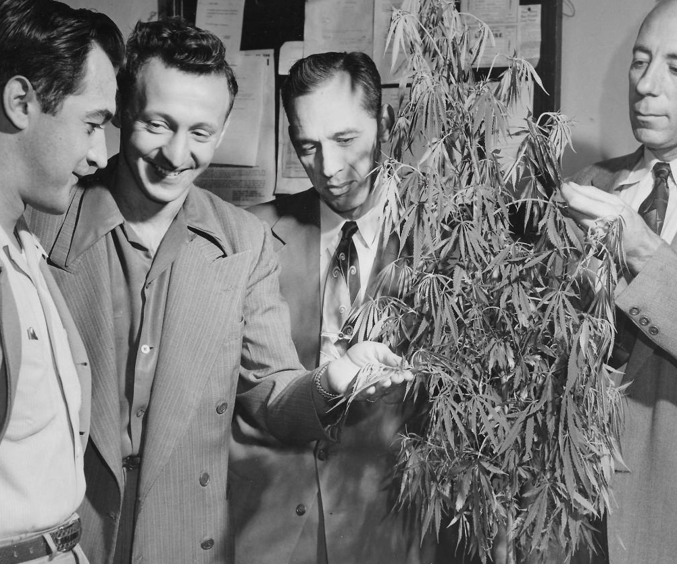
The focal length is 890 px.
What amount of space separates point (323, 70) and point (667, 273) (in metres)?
0.94

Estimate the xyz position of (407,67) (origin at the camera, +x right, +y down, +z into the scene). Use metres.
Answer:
(0.16, -0.50, 2.09)

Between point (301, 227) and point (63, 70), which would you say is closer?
point (63, 70)

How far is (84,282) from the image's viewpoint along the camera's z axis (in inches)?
80.5

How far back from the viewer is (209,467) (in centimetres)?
209

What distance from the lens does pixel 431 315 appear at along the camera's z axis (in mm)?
1861

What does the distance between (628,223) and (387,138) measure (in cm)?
60

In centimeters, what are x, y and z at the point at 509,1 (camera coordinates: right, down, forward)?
(42, -69, 221)

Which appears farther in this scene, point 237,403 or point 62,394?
point 237,403

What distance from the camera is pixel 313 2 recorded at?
7.51ft

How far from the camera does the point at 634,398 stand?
203 centimetres

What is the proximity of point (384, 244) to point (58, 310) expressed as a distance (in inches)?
29.4

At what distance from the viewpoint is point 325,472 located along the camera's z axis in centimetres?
219

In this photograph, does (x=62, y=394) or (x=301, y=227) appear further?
(x=301, y=227)

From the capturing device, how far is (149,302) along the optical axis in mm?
2069

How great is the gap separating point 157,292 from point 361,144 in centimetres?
60

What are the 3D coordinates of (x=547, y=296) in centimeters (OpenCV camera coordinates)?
(42, 3, 180)

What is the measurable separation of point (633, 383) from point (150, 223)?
1179 millimetres

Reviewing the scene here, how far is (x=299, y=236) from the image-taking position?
223cm

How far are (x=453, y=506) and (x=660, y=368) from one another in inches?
22.9

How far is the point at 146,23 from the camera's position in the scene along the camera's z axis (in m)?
2.14
